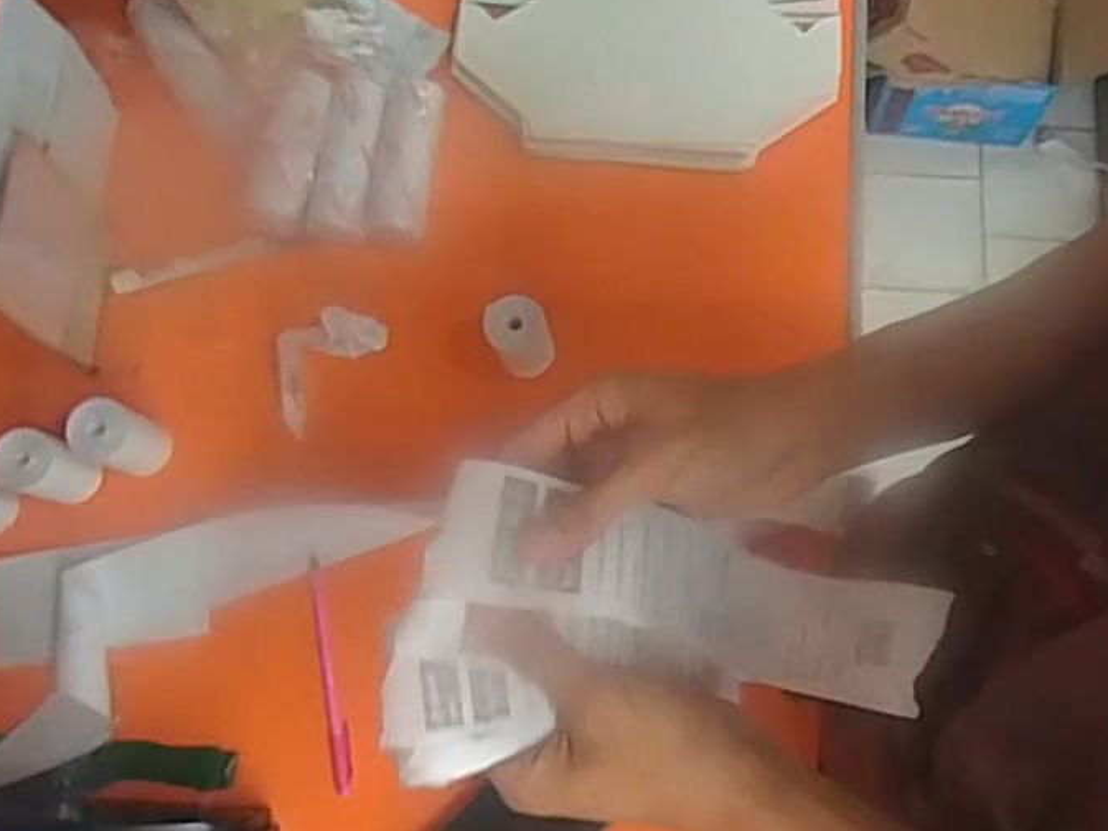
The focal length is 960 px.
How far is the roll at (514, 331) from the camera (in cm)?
63.7
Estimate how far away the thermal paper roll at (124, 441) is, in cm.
61.6
